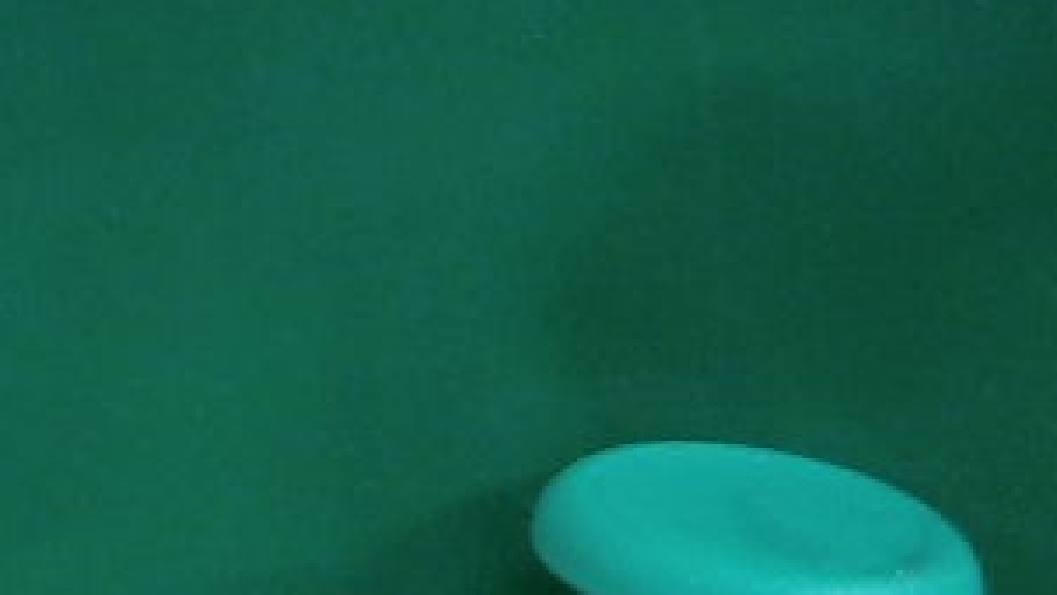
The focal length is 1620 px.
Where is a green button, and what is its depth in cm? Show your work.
Position in the image: (757, 568)
Edges: (538, 546), (980, 590)
Apparent size = √((980 − 538)² + (590 − 546)²) = 444 px
Actual size ≈ 3.8 cm
Depth = focal length × actual size ÷ apparent size = 1620 × 3.8 ÷ 444 = 13.9 cm
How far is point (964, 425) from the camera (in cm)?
15.7
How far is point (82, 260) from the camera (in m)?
0.154
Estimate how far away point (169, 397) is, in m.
0.155
